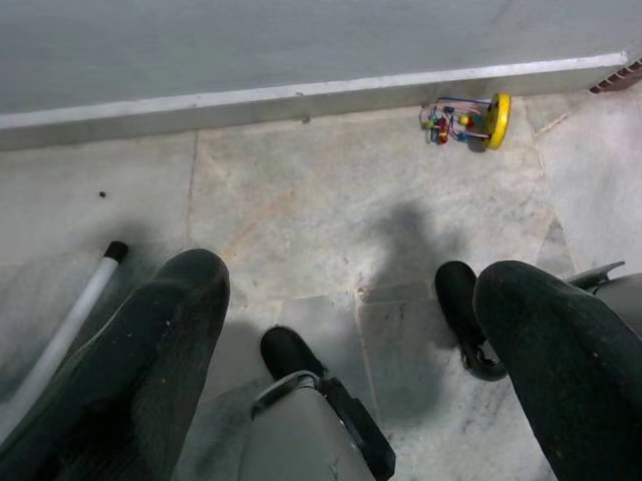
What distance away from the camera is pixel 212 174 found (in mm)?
644

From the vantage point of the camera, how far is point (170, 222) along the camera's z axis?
0.634m

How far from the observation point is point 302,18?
0.431 meters

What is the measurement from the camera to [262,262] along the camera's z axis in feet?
2.095

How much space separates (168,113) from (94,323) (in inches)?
13.13

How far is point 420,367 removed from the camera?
64.1 centimetres

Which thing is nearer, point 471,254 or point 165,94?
point 165,94

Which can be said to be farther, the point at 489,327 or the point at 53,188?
the point at 53,188

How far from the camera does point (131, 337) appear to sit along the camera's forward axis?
0.207 feet

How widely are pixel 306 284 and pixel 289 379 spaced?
352 mm

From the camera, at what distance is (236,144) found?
0.650 m

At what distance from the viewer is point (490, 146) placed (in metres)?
0.636

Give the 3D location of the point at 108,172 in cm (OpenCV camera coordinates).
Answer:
(-34.2, -10.7, 63.4)

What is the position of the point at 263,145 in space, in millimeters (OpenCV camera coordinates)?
(-102, -153, 653)

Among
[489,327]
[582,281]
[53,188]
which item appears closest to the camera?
[489,327]

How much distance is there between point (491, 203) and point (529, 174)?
86 millimetres

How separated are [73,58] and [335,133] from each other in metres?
0.367

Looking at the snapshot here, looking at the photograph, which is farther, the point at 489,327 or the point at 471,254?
the point at 471,254

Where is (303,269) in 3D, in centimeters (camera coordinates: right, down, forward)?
(-3.7, 4.4, 64.2)

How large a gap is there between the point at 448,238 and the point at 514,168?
166 millimetres

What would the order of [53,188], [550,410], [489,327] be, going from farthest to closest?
1. [53,188]
2. [489,327]
3. [550,410]

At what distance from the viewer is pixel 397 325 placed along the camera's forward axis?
2.117 ft

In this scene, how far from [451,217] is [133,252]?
1.664 ft
